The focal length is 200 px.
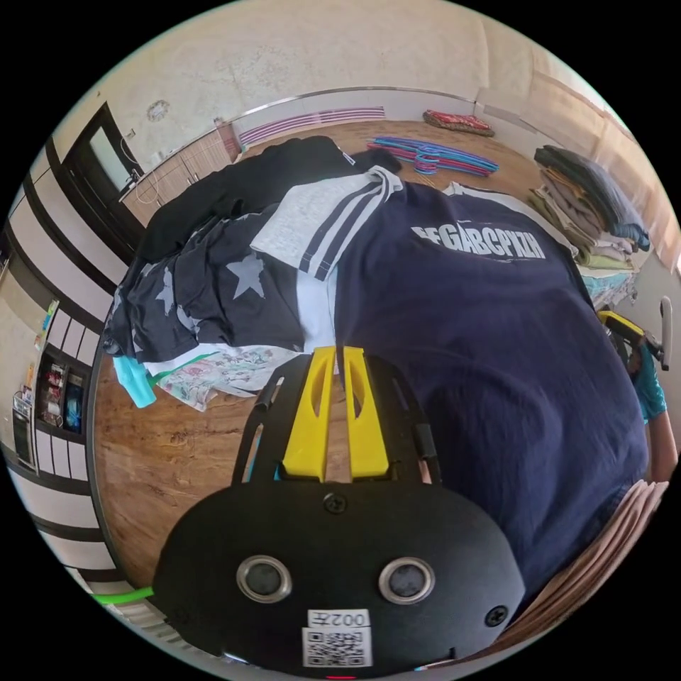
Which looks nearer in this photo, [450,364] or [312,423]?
[312,423]

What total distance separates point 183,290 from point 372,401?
0.32m

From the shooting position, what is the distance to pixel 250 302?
0.877 ft

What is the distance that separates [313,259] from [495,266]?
11.27 inches

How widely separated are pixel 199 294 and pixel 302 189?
211 millimetres

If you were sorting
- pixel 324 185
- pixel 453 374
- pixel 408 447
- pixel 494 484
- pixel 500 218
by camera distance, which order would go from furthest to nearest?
pixel 500 218 → pixel 324 185 → pixel 453 374 → pixel 494 484 → pixel 408 447

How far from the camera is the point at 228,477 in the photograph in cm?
72.0

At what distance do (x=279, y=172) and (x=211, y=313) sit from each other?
1.186ft

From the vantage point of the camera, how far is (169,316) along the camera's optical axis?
0.25m

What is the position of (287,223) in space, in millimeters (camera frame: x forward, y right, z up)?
(212, -68, 150)

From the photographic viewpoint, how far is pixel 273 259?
24.0 centimetres

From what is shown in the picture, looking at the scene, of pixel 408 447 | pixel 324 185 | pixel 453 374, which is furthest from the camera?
pixel 324 185

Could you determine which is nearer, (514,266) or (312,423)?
(312,423)

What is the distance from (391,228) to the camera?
0.25 meters

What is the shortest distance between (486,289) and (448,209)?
8.53 inches

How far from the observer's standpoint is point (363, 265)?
9.14 inches

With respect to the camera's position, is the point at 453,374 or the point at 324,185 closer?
the point at 453,374

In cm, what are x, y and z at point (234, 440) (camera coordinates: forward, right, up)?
(79.1, -51.0, -43.7)

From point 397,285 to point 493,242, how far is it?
260 mm

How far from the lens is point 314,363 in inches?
4.18

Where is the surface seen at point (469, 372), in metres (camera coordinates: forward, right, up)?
(0.178, 0.127, -0.026)

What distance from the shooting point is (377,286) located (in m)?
0.23

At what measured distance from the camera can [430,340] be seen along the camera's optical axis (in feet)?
0.68
